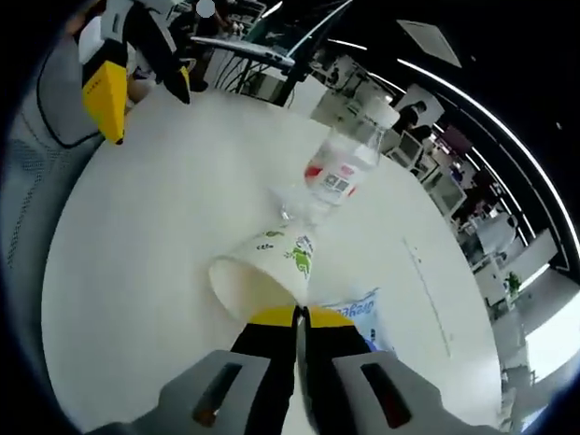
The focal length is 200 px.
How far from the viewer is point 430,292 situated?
0.308 m

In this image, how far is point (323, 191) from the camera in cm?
19.7

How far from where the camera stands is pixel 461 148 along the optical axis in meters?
2.052

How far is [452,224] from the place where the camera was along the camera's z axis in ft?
6.168

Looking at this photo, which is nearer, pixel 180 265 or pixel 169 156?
pixel 180 265

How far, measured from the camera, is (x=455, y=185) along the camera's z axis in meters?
1.786

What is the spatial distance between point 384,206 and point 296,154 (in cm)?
23.9

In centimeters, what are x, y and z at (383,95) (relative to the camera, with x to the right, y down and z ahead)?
(247.4, -331.3, 413.7)

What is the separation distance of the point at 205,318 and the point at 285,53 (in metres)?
0.537

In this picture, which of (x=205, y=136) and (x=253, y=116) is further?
(x=253, y=116)

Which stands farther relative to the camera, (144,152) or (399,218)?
(399,218)

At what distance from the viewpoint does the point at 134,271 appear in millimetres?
127

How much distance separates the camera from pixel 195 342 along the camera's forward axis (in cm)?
12.0

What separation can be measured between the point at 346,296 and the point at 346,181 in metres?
0.135

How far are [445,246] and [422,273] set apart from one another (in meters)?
0.321

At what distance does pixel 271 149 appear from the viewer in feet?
1.135

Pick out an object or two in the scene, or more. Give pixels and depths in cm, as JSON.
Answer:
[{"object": "bottle", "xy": [337, 174], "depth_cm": 18.1}, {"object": "cup", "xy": [262, 270], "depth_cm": 11.7}, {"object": "blue packet", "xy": [354, 314], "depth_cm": 19.1}]

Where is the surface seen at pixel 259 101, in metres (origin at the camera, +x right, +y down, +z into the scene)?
(-0.094, -0.340, 0.501)
